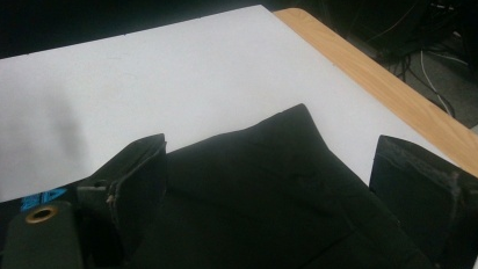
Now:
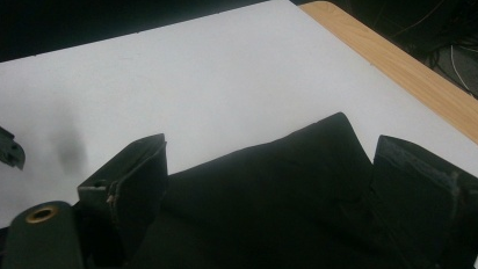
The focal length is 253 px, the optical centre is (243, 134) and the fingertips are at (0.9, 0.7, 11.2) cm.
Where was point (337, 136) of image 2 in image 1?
[298, 123]
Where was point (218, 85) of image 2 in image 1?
[198, 81]
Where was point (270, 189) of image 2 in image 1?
[243, 167]
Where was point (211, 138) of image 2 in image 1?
[192, 126]
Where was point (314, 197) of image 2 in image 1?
[279, 173]
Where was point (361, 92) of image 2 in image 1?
[323, 88]
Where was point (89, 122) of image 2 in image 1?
[82, 114]
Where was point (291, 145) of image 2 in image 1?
[260, 132]
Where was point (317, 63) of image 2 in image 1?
[286, 63]
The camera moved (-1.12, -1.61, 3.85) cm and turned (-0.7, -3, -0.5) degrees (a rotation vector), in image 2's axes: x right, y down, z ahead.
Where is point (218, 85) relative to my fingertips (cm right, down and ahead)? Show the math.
Match in image 1: (198, 81)
Lens distortion: small
Without the rotation = (198, 81) rotated by (0.7, 3, 0.5) degrees = (212, 78)
Disparity in y = 78 - 85 = -7 px, too small to triangulate
Depth ≈ 29.0 cm
Right of the camera = (x - centre x) · depth / focal length = (218 - 243) · 29.0 / 253 = -2.9 cm
Down from the camera = (y - centre y) · depth / focal length = (85 - 134) · 29.0 / 253 = -5.6 cm
Offset = (right, down, depth) - fingertips = (-2.9, -5.6, 29.0) - (0.9, 0.7, 11.2) = (-3.8, -6.3, 17.8) cm
Between the fingers? no
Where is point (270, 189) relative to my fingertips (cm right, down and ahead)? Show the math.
Match in image 1: (243, 167)
Lens distortion: small
Without the rotation = (243, 167) rotated by (0.7, 3, 0.5) degrees = (256, 164)
Disparity in y = 164 - 189 = -25 px
Pixels from centre = 164 - 134 = 30 px
Depth = (focal length · move down - pixels from centre · move ahead) / disparity = (253 · (-1.61) - 30 · 3.85) / (-25) = (-407.33 - 115.5) / (-25) = -522.83 / (-25) = 20.9 cm
Right of the camera = (x - centre x) · depth / focal length = (270 - 243) · 20.9 / 253 = 2.2 cm
Down from the camera = (y - centre y) · depth / focal length = (189 - 134) · 20.9 / 253 = 4.5 cm
Offset = (right, down, depth) - fingertips = (2.2, 4.5, 20.9) - (0.9, 0.7, 11.2) = (1.3, 3.8, 9.7) cm
Between the fingers? no
